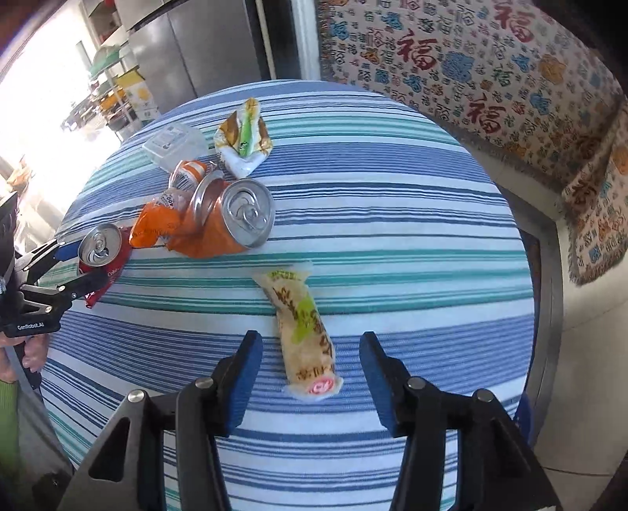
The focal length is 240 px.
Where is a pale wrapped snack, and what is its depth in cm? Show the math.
Location: (304, 326)
Endpoints: (279, 339), (323, 325)
Span in pixels = √((323 - 279)² + (339 - 325)²) = 46 px
Physical span ≈ 2.9 cm
Depth = focal length · physical span / span in pixels = 240 · 2.9 / 46 = 15.1 cm
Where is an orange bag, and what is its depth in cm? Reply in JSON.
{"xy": [157, 228], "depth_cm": 15.5}
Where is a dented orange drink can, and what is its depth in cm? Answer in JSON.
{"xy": [232, 220], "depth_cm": 16.1}
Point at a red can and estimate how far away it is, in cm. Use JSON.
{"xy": [102, 252], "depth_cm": 16.7}
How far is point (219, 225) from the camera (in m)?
0.159
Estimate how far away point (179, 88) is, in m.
0.792
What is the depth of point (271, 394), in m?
0.142
